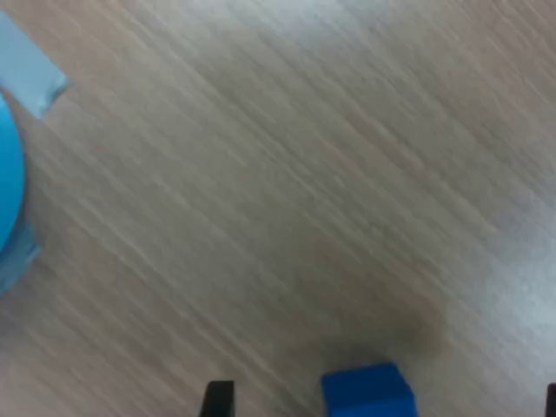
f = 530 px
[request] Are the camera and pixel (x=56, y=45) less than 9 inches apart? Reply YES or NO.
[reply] YES.
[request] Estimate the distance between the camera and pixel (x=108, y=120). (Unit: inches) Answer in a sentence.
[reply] Its depth is about 6.7 inches.
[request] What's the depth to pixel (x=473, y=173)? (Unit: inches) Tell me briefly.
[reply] Estimated at 6.9 inches.
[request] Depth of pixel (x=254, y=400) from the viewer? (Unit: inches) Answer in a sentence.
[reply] It's roughly 7.1 inches from the lens.
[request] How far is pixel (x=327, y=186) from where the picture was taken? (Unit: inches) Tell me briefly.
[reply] 6.9 inches from the camera.
